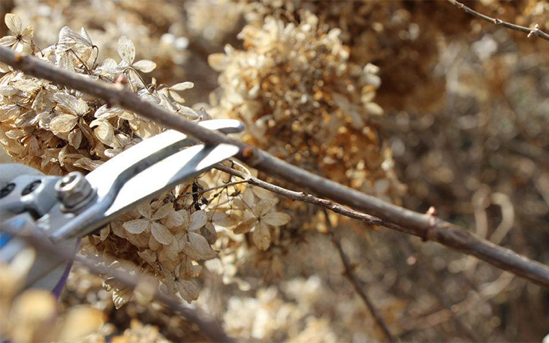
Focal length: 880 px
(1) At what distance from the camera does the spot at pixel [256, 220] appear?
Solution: 38.9 centimetres
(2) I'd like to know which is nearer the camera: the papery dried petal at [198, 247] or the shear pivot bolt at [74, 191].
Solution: the shear pivot bolt
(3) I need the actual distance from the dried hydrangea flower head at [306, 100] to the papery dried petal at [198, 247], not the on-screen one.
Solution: 12.0 centimetres
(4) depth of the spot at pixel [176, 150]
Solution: 31.8 centimetres
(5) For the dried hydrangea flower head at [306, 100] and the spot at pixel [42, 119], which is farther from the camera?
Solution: the dried hydrangea flower head at [306, 100]
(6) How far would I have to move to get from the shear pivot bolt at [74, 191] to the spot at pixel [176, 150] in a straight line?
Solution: 4.0 centimetres
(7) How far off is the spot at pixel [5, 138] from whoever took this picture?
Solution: 36.1 centimetres
